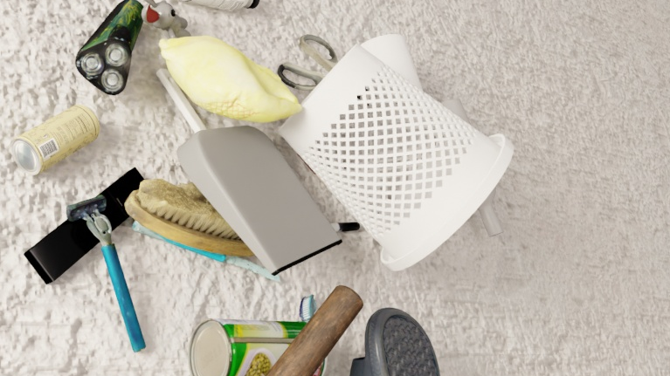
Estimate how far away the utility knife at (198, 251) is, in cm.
80.6
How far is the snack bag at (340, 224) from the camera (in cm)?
97.9
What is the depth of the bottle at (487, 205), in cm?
112.2
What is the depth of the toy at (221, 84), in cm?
85.4
